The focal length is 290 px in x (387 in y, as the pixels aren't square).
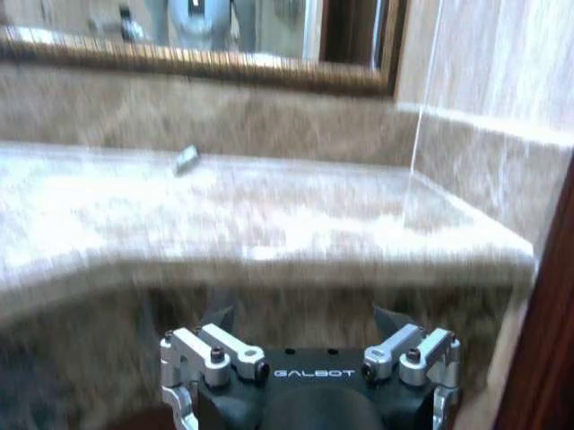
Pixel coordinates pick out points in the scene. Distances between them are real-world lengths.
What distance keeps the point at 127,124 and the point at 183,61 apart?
0.163 metres

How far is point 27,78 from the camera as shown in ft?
1.924

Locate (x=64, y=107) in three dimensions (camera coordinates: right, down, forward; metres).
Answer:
(-0.475, -0.179, 0.609)

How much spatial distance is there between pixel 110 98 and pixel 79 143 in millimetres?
103

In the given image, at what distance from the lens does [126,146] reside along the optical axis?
644mm

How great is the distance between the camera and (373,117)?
26.51 inches

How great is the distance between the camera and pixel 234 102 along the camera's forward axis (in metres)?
0.639

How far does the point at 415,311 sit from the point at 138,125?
61.9cm

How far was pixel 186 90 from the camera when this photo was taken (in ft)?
2.049

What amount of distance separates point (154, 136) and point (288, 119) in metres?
0.299

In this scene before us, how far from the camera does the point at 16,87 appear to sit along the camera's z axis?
1.927ft

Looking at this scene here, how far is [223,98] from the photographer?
2.084ft

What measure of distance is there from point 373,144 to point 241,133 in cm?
30.7

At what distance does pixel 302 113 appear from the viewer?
25.92 inches

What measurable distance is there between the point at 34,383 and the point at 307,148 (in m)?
0.556

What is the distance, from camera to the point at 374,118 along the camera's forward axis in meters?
0.673

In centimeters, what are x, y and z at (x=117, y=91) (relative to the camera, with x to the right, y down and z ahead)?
(-36.5, -20.7, 61.6)

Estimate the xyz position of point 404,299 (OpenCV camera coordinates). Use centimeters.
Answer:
(17.8, 9.1, 44.8)
